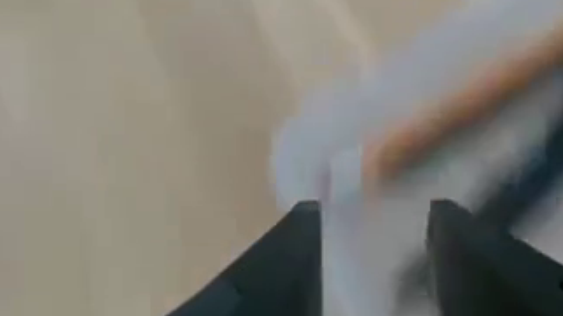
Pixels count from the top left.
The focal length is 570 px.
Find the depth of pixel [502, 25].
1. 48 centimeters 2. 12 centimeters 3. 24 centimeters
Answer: 3. 24 centimeters
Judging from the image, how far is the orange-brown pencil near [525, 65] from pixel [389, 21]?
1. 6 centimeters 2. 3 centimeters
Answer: 1. 6 centimeters
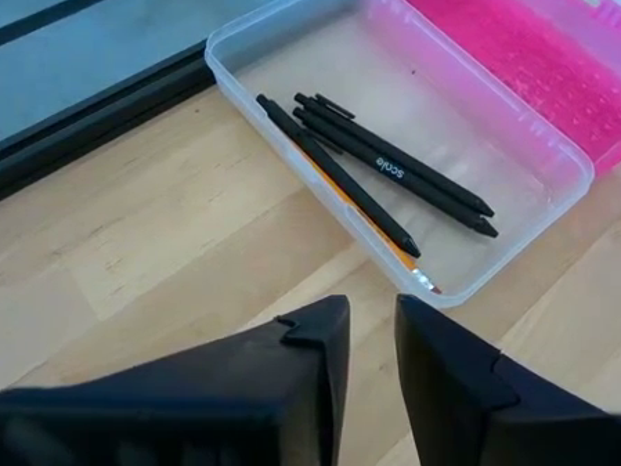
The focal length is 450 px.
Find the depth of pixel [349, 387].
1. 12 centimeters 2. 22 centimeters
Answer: 2. 22 centimeters
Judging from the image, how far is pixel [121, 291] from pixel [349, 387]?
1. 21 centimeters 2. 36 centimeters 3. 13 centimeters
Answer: 3. 13 centimeters
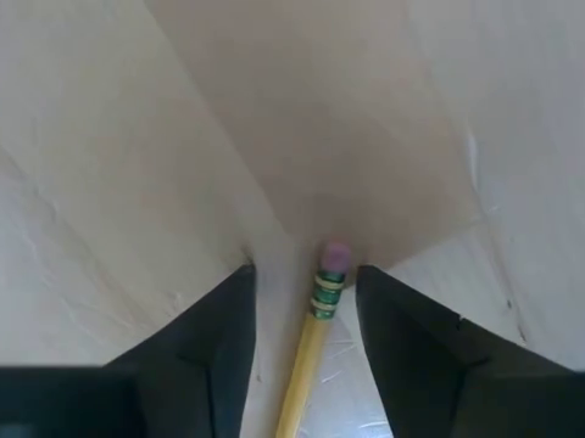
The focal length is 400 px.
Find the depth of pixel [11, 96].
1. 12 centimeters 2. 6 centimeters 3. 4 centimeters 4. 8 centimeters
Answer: 4. 8 centimeters
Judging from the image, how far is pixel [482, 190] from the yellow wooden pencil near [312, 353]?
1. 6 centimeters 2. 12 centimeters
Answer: 1. 6 centimeters
